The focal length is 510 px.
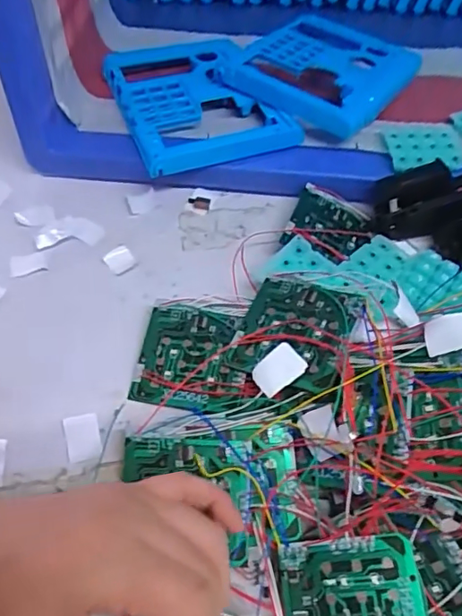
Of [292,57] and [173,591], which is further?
[292,57]

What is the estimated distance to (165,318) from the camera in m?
0.349

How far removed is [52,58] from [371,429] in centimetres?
36.1

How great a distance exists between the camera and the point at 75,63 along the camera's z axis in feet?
1.483

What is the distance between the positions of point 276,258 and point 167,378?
0.119 m

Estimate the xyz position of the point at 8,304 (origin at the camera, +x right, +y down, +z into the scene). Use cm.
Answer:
(-16.0, -0.2, 36.7)

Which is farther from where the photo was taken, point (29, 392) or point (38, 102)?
point (38, 102)

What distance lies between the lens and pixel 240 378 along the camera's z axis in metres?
0.316

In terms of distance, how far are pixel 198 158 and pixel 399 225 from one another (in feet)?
0.540

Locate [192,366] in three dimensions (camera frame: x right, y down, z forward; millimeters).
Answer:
(-25, 38, 328)

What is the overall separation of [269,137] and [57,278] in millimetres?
201

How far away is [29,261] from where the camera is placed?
1.275ft

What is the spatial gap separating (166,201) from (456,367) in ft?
0.881

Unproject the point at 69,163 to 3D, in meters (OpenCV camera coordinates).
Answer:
(-0.132, -0.117, 0.428)

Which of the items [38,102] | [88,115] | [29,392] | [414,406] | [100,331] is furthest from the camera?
[88,115]

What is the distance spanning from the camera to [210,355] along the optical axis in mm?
327

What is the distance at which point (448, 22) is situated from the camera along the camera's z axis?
23.63 inches

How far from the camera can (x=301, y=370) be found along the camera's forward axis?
0.967 feet

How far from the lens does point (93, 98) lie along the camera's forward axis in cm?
47.4

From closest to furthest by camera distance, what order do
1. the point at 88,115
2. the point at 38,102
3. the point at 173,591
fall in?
the point at 173,591 → the point at 38,102 → the point at 88,115

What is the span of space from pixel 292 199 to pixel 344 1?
29.5cm

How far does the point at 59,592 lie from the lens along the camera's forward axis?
0.558 ft

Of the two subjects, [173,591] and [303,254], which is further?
[303,254]
